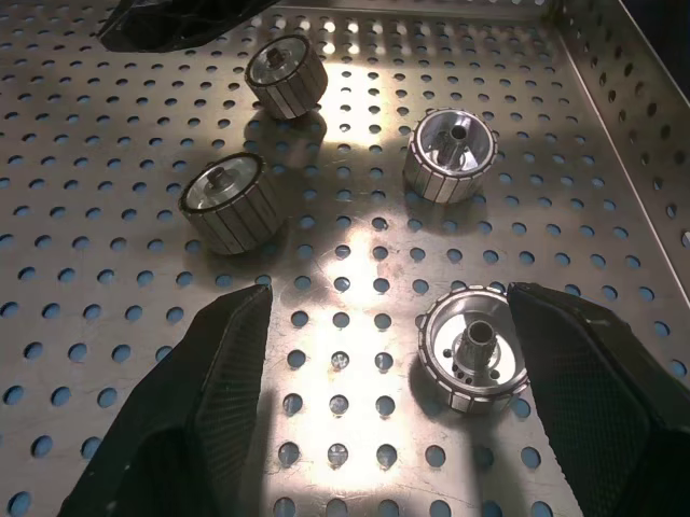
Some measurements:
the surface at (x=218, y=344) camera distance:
0.073 m
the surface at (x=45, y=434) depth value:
0.130 m
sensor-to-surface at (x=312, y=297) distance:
0.159 m
